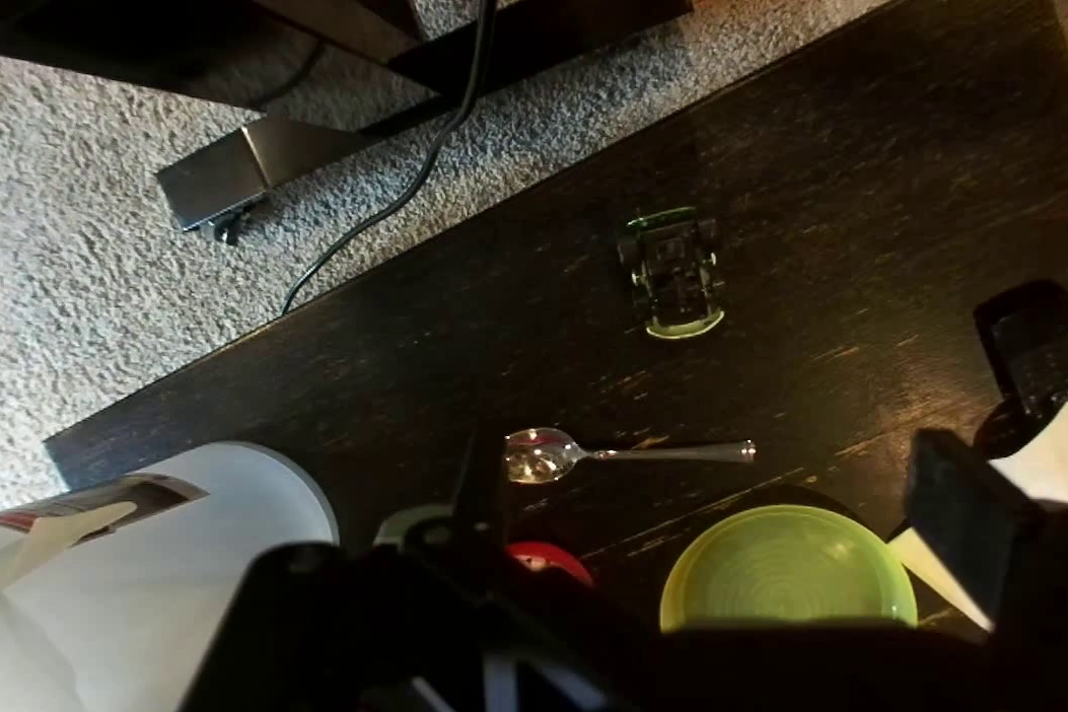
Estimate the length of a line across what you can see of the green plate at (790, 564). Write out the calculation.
Real span ~ 16.8 cm
Edges: (672, 569), (899, 564)
Apparent span = sqrt((899 - 672)**2 + (569 - 564)**2) = 227 px
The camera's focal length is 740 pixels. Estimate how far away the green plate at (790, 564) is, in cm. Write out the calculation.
Depth = focal length * real span / apparent span = 740 * 16.8 / 227 = 54.8 cm
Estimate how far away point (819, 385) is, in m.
0.533
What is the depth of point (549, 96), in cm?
90.1
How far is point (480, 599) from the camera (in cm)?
9.4
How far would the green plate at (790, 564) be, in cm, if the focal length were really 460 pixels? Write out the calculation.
Depth = focal length * real span / apparent span = 460 * 16.8 / 227 = 34.0 cm
